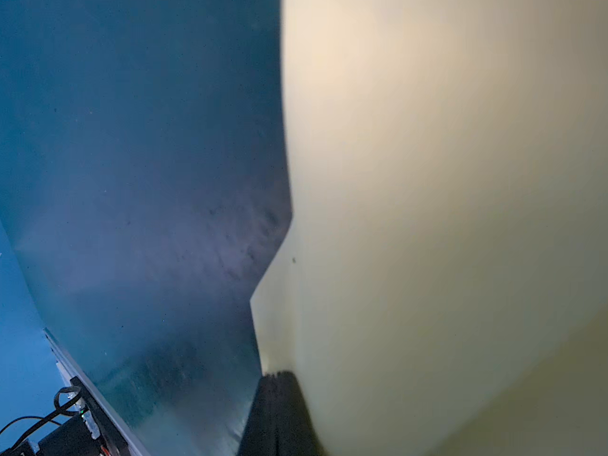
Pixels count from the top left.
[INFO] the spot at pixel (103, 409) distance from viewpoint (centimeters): 37.8
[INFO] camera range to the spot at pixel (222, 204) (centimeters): 8.6
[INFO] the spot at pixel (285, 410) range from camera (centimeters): 7.8
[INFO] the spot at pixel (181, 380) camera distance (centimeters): 15.9
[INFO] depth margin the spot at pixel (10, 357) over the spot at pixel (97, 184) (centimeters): 41.5
